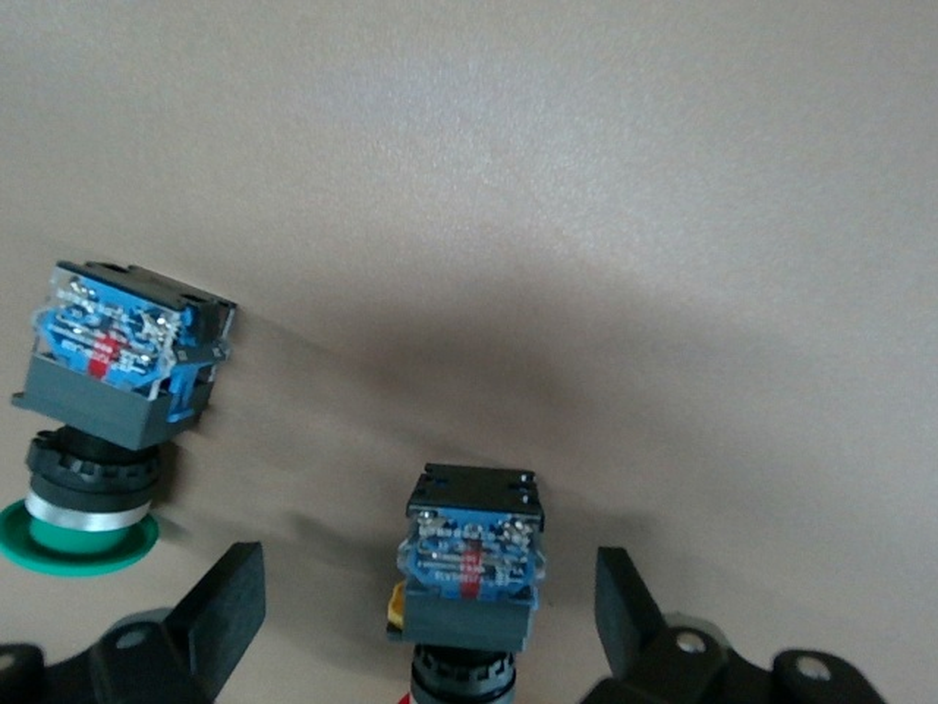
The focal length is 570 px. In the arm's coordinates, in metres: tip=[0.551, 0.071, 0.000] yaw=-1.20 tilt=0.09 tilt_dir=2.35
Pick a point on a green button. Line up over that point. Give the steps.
Green button: at (109, 404)
Where the gripper would land: (435, 560)
Error right in the image ≈ -0.077 m
Error up in the image ≈ 0.051 m
Image right, in the arm's axes = (cos(yaw), sin(yaw)) = (cos(-1.20), sin(-1.20)) = (0.362, -0.932)
Image up, in the arm's axes = (-sin(yaw), cos(yaw)) = (0.932, 0.362)
Move = error right × image right + error up × image up = -0.077 × (0.362, -0.932) + 0.051 × (0.932, 0.362) = (0.020, 0.090) m
Target = tip + move = (0.551, 0.071) + (0.020, 0.090) = (0.571, 0.161) m
Distance to move = √(0.020² + 0.090²) = 0.092 m
Lined up already (within 0.02 m)? 0.092 ≥ 0.02, so no
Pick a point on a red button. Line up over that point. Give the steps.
Red button: at (469, 580)
Where the gripper would land: (435, 560)
Error right in the image ≈ 0.011 m
Error up in the image ≈ 0.006 m (measured parallel to the ground, though from here the point appears below the landing spot)
Image right, in the arm's axes = (cos(yaw), sin(yaw)) = (cos(-1.20), sin(-1.20)) = (0.362, -0.932)
Image up, in the arm's axes = (-sin(yaw), cos(yaw)) = (0.932, 0.362)
Move = error right × image right + error up × image up = 0.011 × (0.362, -0.932) + 0.006 × (0.932, 0.362) = (0.010, -0.008) m
Target = tip + move = (0.551, 0.071) + (0.010, -0.008) = (0.561, 0.063) m
Distance to move = √(0.010² + (-0.008)²) = 0.013 m
Lined up already (within 0.02 m)? 0.013 < 0.02, so yes
